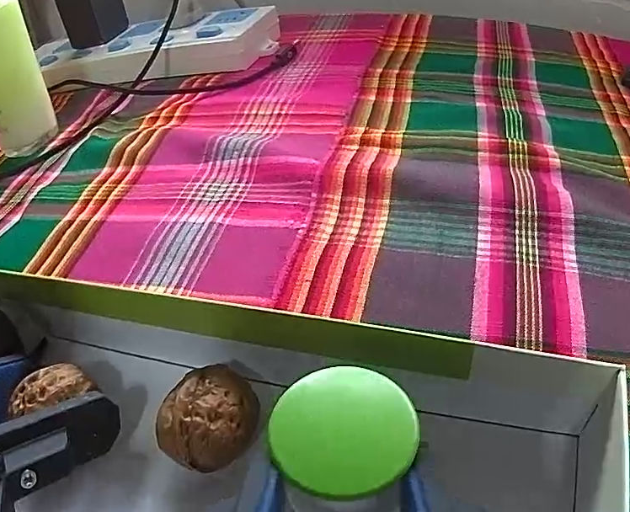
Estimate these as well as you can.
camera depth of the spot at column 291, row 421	111 mm
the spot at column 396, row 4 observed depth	469 mm
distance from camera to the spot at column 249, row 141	261 mm
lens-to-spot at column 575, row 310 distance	161 mm
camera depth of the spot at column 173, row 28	368 mm
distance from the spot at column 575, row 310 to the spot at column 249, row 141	175 mm
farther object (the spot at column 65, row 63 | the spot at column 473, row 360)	the spot at column 65, row 63
